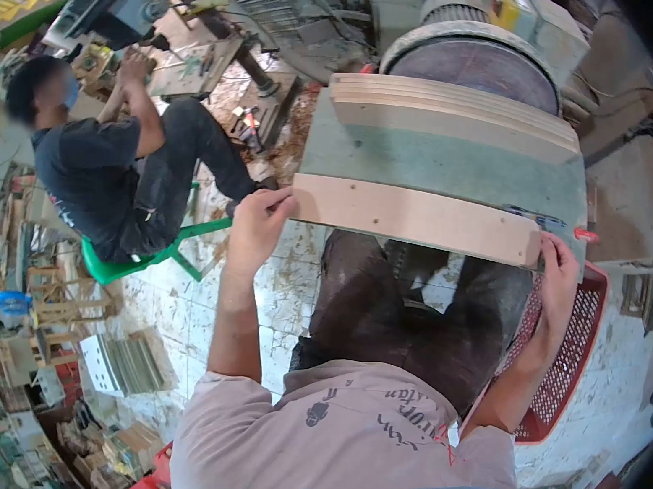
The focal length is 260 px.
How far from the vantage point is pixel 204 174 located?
1.144m

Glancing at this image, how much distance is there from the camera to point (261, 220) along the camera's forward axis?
30.2cm

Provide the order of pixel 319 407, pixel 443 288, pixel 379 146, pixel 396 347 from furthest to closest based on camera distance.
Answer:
1. pixel 443 288
2. pixel 396 347
3. pixel 379 146
4. pixel 319 407

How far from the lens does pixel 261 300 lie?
1.022 meters

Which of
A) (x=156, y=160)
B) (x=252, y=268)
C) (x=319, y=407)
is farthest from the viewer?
(x=156, y=160)

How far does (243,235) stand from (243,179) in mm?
689

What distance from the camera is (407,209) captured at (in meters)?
0.333

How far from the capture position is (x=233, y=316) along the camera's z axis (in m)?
0.302

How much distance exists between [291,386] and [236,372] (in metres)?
0.138

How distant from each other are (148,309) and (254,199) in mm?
1317

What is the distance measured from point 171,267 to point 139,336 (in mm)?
530

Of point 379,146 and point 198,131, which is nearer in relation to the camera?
point 379,146

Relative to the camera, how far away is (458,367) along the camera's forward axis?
0.387m

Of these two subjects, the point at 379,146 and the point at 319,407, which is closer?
the point at 319,407

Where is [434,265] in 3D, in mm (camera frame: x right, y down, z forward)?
(396, 73, 883)

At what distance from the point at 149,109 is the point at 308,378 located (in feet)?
2.478

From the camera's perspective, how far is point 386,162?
35.4 centimetres

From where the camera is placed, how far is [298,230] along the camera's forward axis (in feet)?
3.335

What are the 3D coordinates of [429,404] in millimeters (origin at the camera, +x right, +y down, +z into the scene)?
(157, 232, 303)

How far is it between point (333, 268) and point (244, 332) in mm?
269

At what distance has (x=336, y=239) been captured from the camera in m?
0.625

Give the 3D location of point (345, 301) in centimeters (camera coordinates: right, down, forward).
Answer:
(3.8, 10.9, 48.6)

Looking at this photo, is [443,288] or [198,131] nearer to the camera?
[198,131]
